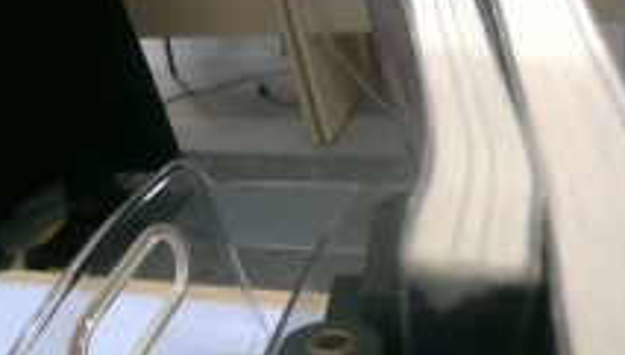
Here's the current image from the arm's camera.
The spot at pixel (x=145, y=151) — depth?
I'd estimate 1580 mm.

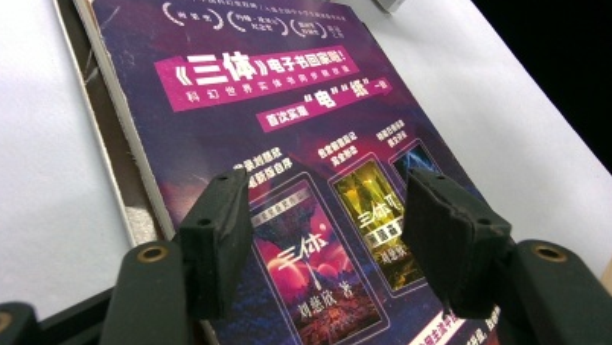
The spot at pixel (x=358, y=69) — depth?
I'd estimate 211 mm.

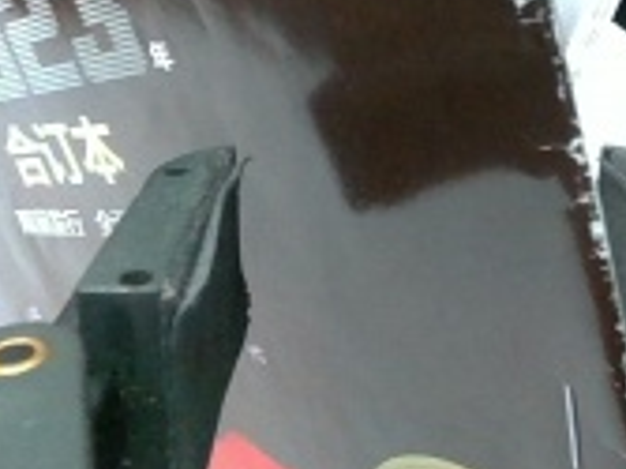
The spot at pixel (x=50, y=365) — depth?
I'd estimate 67 mm.

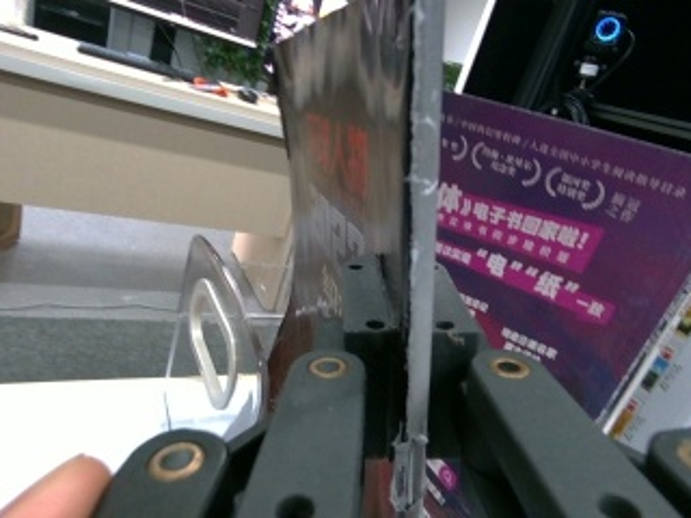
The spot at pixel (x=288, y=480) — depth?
I'd estimate 52 mm.

